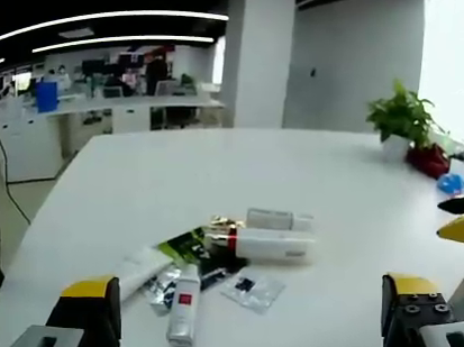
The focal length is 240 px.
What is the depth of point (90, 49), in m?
4.197
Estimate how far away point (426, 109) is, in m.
0.826
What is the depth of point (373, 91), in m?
2.299
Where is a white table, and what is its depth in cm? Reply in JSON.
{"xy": [199, 165], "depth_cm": 70.1}
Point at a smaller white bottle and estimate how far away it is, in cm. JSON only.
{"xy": [279, 220], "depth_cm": 42.1}
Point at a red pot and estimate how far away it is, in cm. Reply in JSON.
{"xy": [429, 161], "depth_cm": 83.7}
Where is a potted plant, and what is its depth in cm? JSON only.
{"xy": [403, 115], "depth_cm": 88.2}
